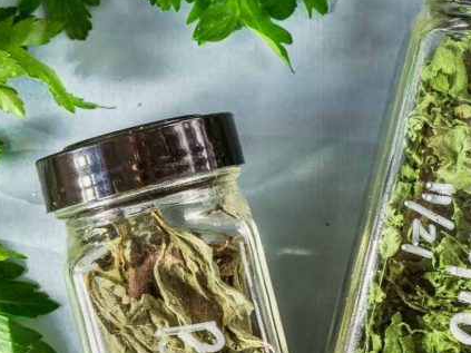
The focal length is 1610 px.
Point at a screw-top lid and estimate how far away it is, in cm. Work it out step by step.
Position in the image: (139, 158)
Edges: (42, 185), (237, 136)
Apparent size = √((237 - 42)² + (185 - 136)²) = 201 px
Physical size ≈ 4.2 cm
Distance = focal length · physical size / apparent size = 1610 · 4.2 / 201 = 33.6 cm
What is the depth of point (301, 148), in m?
0.39
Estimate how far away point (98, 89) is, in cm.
39.1
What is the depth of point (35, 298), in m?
0.39
